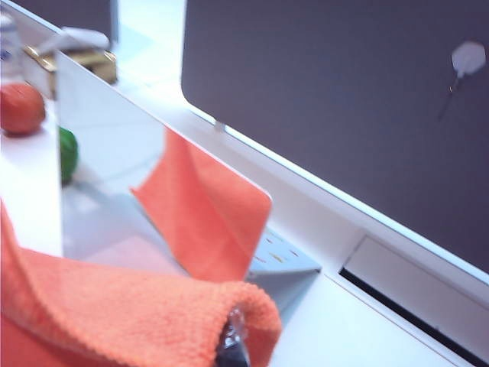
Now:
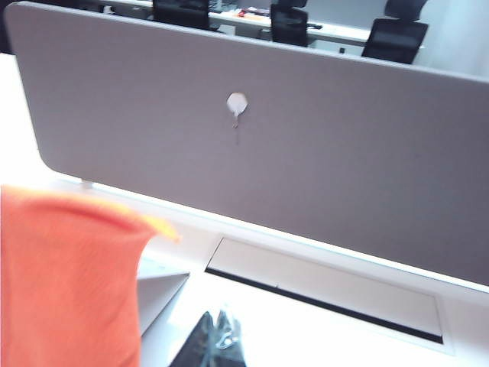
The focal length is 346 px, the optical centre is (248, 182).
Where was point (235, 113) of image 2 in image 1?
[459, 73]
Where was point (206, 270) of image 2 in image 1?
[341, 272]
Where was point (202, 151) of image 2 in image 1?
[380, 117]
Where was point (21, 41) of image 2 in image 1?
out of view
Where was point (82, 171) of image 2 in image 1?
[217, 112]
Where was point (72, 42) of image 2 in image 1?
out of view
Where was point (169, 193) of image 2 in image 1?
[311, 160]
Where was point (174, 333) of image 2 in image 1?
[294, 345]
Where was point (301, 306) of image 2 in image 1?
out of view
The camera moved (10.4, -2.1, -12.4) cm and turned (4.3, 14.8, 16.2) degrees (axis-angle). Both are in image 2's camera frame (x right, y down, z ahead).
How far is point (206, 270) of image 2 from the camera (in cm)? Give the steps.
Same point in image 1: (341, 272)
Lens distortion: small
Without the rotation = (341, 272) rotated by (-4.3, -14.8, -16.2) degrees = (276, 279)
Disparity in x = 276 − 206 = 70 px
Pixels from centre = 276 − 248 = 28 px
Depth = (focal length × move right − pixels from centre × move ahead) / disparity = (346 × 10.4 − 28 × (-12.4)) / 70 = (3598.4 − (-347.2)) / 70 = 3945.6 / 70 = 56.4 cm
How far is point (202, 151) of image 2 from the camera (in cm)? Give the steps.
Same point in image 1: (380, 117)
Lens distortion: small
Without the rotation = (380, 117) rotated by (-4.3, -14.8, -16.2) degrees = (267, 126)
Disparity in x = 267 − 202 = 65 px
Pixels from centre = 267 − 248 = 19 px
Depth = (focal length × move right − pixels from centre × move ahead) / disparity = (346 × 10.4 − 19 × (-12.4)) / 65 = (3598.4 − (-235.6)) / 65 = 3834 / 65 = 59.0 cm
